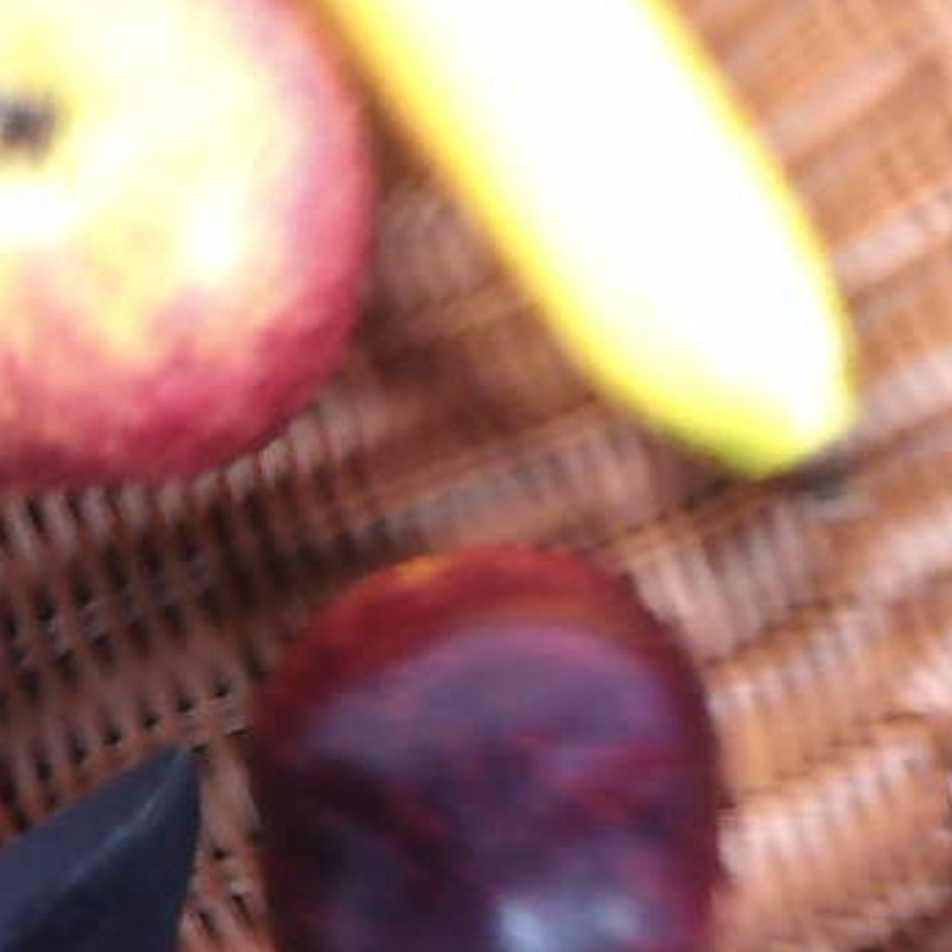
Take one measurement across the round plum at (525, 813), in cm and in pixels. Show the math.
True size ~ 5.3 cm
Edges: (258, 846), (722, 790)
Size in the image = sqrt((722 - 258)**2 + (846 - 790)**2) = 467 px
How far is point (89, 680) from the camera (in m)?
0.179
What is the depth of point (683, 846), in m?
0.130
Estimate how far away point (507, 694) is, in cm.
13.1
